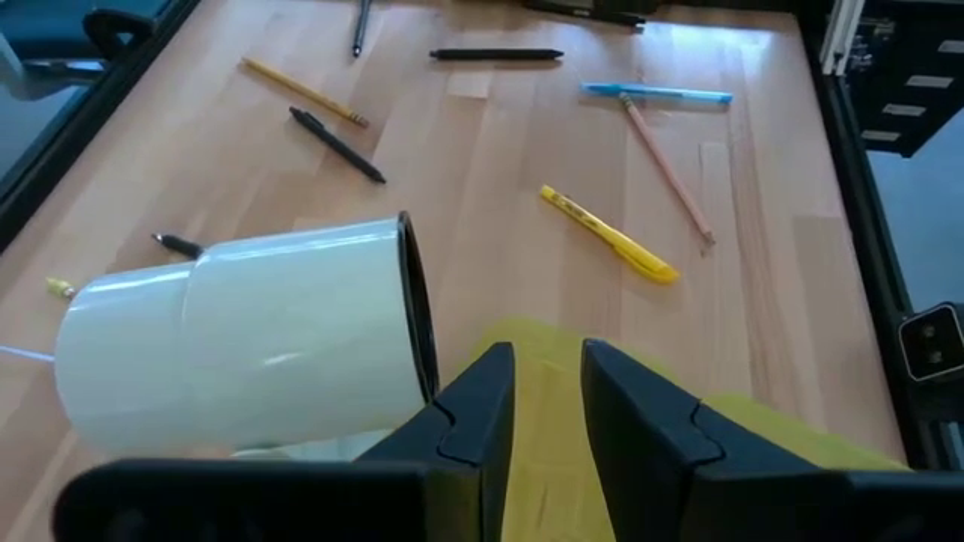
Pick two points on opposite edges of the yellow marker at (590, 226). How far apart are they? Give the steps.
Real span ≈ 13.5 cm
Edges: (541, 193), (673, 281)
Span in pixels = sqrt((673 - 541)^2 + (281 - 193)^2) = 159 px
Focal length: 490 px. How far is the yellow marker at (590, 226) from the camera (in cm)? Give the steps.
Depth = focal length * real span / span in pixels = 490 * 13.5 / 159 = 41.6 cm
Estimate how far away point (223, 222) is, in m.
0.434
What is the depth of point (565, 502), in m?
0.315
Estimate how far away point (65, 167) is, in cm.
46.6
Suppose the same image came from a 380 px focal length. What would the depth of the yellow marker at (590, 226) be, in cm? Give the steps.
Depth = focal length * real span / span in pixels = 380 * 13.5 / 159 = 32.3 cm
